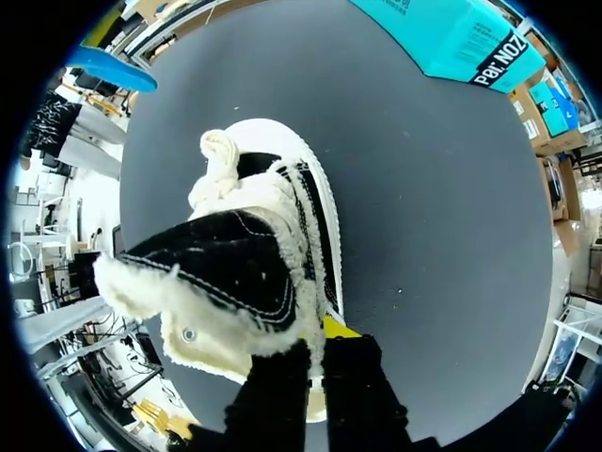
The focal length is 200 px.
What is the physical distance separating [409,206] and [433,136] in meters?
0.091

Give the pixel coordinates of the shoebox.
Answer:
(461, 39)

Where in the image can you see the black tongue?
[221, 273]

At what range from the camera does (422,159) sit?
16.7 centimetres

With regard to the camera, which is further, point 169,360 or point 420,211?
point 169,360

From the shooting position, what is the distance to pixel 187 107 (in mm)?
183

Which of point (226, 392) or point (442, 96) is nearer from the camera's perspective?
point (442, 96)

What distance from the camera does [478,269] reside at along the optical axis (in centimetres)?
16.4

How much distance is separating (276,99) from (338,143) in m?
0.090

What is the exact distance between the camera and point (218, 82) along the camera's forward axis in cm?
17.9

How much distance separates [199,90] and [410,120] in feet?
0.900

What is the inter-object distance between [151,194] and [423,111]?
34.7 centimetres

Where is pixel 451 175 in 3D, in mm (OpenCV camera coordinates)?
(145, -68, 165)

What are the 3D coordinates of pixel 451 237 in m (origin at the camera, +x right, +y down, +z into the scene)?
(0.139, -0.002, 0.166)

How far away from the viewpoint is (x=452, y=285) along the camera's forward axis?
0.166 metres

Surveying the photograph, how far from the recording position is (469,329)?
164 mm

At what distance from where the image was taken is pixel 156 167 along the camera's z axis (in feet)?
0.614

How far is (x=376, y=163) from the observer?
170 millimetres
